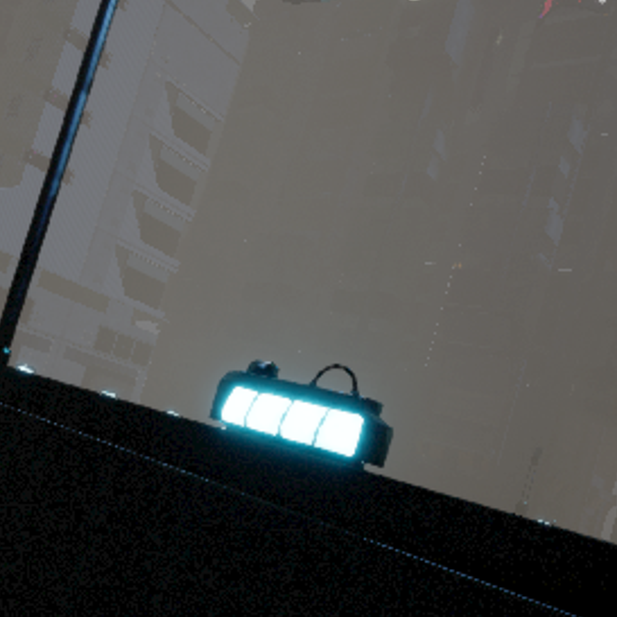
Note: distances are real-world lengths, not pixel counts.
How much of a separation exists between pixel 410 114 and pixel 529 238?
69.9 feet

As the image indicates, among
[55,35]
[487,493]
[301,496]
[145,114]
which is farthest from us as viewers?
[145,114]

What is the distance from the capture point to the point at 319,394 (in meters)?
4.56

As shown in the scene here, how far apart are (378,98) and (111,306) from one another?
119 feet

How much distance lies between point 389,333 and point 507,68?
27.3 m

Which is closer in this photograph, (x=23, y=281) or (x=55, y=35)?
(x=23, y=281)

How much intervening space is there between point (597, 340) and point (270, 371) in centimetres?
6313

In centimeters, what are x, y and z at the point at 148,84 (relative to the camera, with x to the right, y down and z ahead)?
(-1679, -2247, 7474)

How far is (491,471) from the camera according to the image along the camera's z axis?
61.3 metres

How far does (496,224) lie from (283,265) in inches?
884

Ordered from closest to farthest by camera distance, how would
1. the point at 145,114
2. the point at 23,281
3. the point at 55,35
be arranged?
the point at 23,281
the point at 55,35
the point at 145,114

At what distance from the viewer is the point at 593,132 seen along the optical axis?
221 ft

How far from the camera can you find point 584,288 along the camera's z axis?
2555 inches

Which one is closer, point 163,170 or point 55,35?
point 55,35

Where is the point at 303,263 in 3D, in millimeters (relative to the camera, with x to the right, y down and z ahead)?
(-984, -4419, 77356)

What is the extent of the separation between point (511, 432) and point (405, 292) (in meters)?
17.0

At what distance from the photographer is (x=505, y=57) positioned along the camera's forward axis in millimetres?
75022

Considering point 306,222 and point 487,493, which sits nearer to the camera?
point 487,493

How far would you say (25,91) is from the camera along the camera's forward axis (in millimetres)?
68585

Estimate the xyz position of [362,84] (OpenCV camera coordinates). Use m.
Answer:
(5.17, -23.97, 83.76)

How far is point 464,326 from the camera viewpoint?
64.5 metres

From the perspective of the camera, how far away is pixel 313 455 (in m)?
4.43

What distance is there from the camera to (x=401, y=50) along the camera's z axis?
75.2 meters
